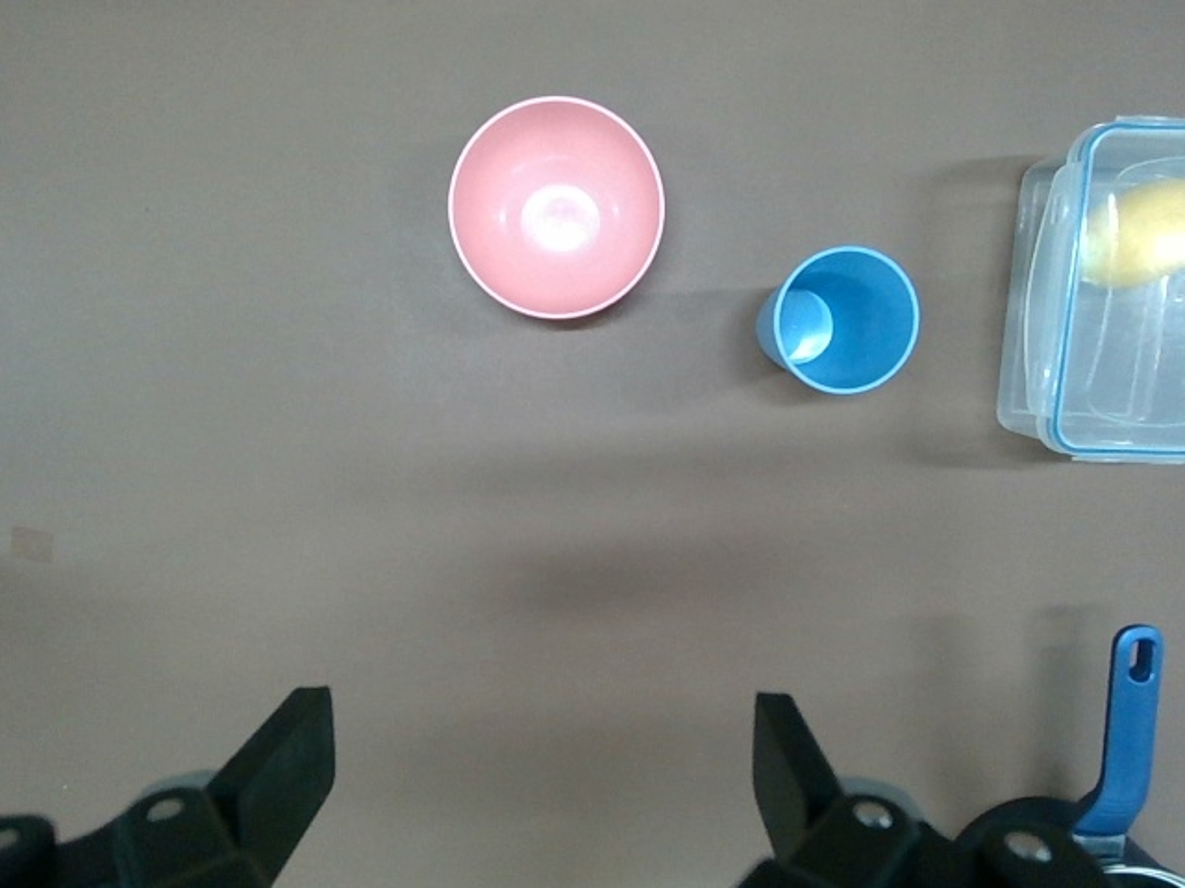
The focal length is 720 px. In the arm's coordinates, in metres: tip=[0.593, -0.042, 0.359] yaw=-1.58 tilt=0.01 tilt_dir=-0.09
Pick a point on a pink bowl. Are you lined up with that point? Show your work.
Pink bowl: pixel (558, 208)
Where the gripper would land: (577, 478)
Error right in the image ≈ -0.010 m
Error up in the image ≈ 0.188 m
Image right, in the arm's axes = (cos(yaw), sin(yaw)) = (cos(-1.58), sin(-1.58)) = (-0.009, -1.000)
Image up, in the arm's axes = (-sin(yaw), cos(yaw)) = (1.000, -0.009)
Move = error right * image right + error up * image up = -0.010 * (-0.009, -1.000) + 0.188 * (1.000, -0.009) = (0.188, 0.008) m
New position = tip + move = (0.593, -0.042) + (0.188, 0.008) = (0.781, -0.034) m
Length of the move = sqrt(0.188^2 + 0.008^2) = 0.188 m
Lined up (within 0.02 m)? 0.188 >= 0.02, so no
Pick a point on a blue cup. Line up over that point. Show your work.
Blue cup: pixel (837, 324)
Where the gripper would land: (577, 478)
Error right in the image ≈ 0.183 m
Error up in the image ≈ 0.107 m
Image right, in the arm's axes = (cos(yaw), sin(yaw)) = (cos(-1.58), sin(-1.58)) = (-0.009, -1.000)
Image up, in the arm's axes = (-sin(yaw), cos(yaw)) = (1.000, -0.009)
Move = error right * image right + error up * image up = 0.183 * (-0.009, -1.000) + 0.107 * (1.000, -0.009) = (0.105, -0.184) m
New position = tip + move = (0.593, -0.042) + (0.105, -0.184) = (0.698, -0.226) m
Length of the move = sqrt(0.105^2 + (-0.184)^2) = 0.212 m
Already lined up (within 0.02 m)? 0.212 >= 0.02, so no
